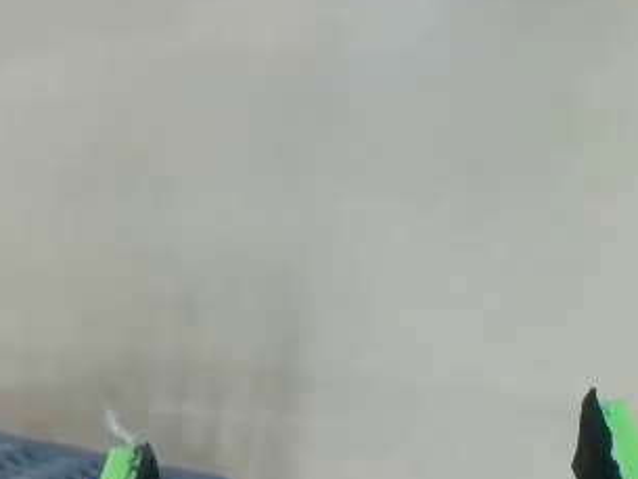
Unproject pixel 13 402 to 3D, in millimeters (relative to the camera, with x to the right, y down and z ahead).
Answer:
(-138, 72, 319)

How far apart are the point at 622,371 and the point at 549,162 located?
0.089 m

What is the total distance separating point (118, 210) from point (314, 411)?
11.7 centimetres

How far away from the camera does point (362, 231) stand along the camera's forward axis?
30.0cm

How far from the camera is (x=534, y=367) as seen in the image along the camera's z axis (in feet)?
0.949

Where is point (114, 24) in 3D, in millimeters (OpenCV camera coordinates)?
(-91, -94, 318)

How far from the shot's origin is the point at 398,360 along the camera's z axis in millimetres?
297

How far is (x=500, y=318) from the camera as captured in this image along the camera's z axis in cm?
29.2

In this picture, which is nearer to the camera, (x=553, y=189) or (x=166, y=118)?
(x=553, y=189)

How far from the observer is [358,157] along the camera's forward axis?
301mm

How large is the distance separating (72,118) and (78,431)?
136mm

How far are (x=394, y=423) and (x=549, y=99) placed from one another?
0.144m

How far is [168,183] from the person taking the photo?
312 mm

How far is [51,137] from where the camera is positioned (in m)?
0.320

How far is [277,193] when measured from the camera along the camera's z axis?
0.305 metres

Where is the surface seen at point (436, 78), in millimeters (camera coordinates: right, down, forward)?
(46, -65, 298)

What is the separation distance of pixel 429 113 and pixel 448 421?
0.403 ft

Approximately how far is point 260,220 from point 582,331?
13.6 cm

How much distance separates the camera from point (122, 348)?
1.025ft
